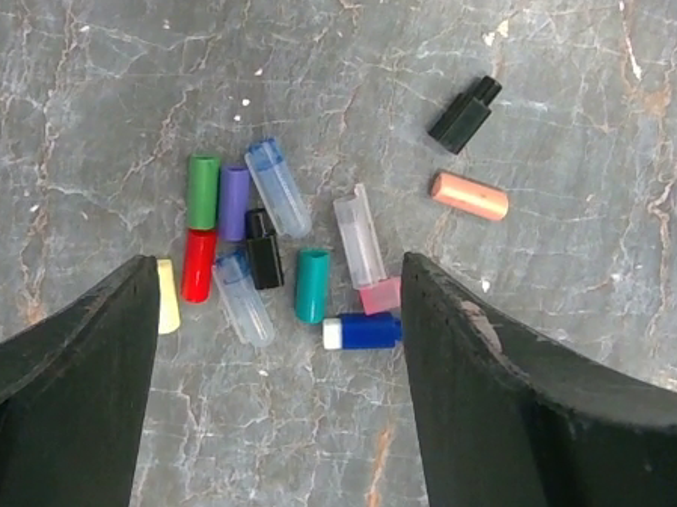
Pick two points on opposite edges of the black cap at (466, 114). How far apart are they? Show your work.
True size ≈ 3.3 cm
Opposite edges: (442, 143), (495, 80)
Apparent size = √((495 - 442)² + (143 - 80)²) = 82 px
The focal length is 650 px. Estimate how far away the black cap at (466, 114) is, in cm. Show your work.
Depth = focal length × true size / apparent size = 650 × 3.3 / 82 = 26.2 cm
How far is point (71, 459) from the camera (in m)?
0.087
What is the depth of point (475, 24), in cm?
26.8
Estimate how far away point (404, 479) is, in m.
0.305
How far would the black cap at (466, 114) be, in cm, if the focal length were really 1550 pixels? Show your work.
Depth = focal length × true size / apparent size = 1550 × 3.3 / 82 = 62.4 cm
